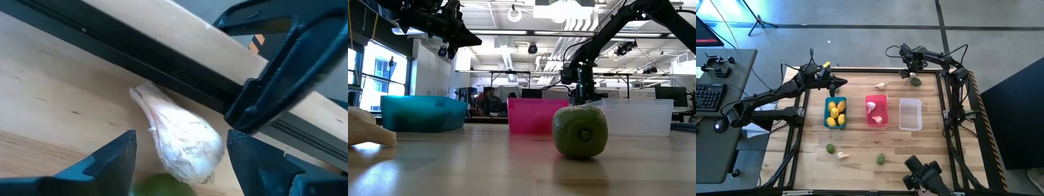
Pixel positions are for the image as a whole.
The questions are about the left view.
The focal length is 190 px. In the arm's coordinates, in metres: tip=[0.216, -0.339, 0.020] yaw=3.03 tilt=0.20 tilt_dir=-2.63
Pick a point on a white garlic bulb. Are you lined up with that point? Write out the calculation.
White garlic bulb: pixel (181, 140)
Spot straight below the gripper: (186, 137)
Gap right in the image ~ -0.005 m
Gap up in the image ~ 0.001 m
Image right, in the arm's axes = (cos(yaw), sin(yaw)) = (cos(3.03), sin(3.03)) = (-0.994, 0.111)
Image up, in the arm's axes = (-sin(yaw), cos(yaw)) = (-0.111, -0.994)
Move = gap right * image right + gap up * image up = -0.005 * (-0.994, 0.111) + 0.001 * (-0.111, -0.994) = (0.005, -0.002) m
New position = tip + move = (0.216, -0.339) + (0.005, -0.002) = (0.221, -0.341) m
Length of the move = sqrt(0.005**2 + (-0.002)**2) = 0.005 m
Lined up (within 0.02 m)? 0.005 < 0.02, so yes
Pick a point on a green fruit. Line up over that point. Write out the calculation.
Green fruit: pixel (164, 192)
Spot straight below the gripper: (186, 137)
Gap right in the image ~ -0.013 m
Gap up in the image ~ -0.040 m
Image right, in the arm's axes = (cos(yaw), sin(yaw)) = (cos(3.03), sin(3.03)) = (-0.994, 0.111)
Image up, in the arm's axes = (-sin(yaw), cos(yaw)) = (-0.111, -0.994)
Move = gap right * image right + gap up * image up = -0.013 * (-0.994, 0.111) + (-0.040) * (-0.111, -0.994) = (0.017, 0.038) m
New position = tip + move = (0.216, -0.339) + (0.017, 0.038) = (0.233, -0.301) m
Length of the move = sqrt(0.017**2 + 0.038**2) = 0.042 m
Already lined up (within 0.02 m)? 0.042 >= 0.02, so no
